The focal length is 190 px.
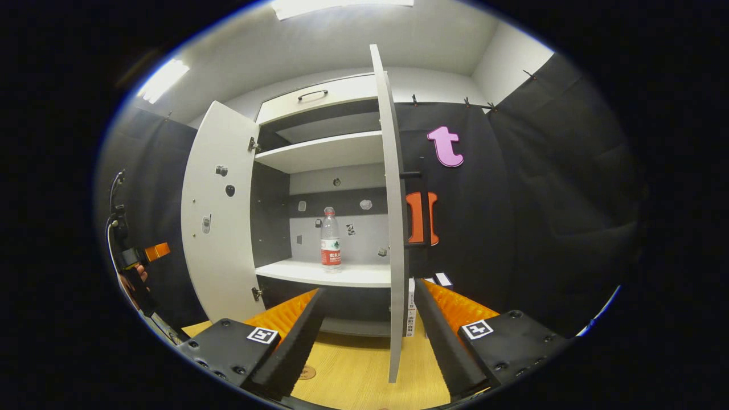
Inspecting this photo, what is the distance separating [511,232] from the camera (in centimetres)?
76.4

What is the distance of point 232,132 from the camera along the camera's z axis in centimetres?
42.9

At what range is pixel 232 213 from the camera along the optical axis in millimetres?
462

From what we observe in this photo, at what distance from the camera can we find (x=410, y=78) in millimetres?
1366

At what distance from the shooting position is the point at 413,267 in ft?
2.91

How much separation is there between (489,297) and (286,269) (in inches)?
43.26

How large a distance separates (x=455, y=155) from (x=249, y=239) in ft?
3.51

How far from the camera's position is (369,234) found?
0.76m

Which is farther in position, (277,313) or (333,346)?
(333,346)

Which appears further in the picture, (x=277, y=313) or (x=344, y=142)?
(x=344, y=142)

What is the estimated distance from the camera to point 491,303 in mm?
761

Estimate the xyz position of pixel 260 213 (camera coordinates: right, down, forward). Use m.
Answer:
(-0.396, 0.019, 0.614)

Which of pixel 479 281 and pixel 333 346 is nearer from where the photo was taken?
pixel 333 346

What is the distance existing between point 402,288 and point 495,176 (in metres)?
0.97

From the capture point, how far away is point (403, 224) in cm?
21.2

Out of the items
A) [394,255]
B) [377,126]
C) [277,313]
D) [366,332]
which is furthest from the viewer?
[377,126]

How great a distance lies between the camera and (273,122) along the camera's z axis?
575 mm

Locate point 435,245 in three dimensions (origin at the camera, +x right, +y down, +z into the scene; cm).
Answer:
(36.8, 21.2, 87.2)

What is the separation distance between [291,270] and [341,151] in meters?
0.51

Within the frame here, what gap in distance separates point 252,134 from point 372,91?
1.526 ft

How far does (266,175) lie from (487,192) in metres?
1.08

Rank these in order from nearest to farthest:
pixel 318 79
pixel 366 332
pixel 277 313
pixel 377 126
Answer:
pixel 277 313
pixel 366 332
pixel 377 126
pixel 318 79

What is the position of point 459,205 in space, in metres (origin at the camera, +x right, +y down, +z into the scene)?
(0.494, -0.022, 0.860)
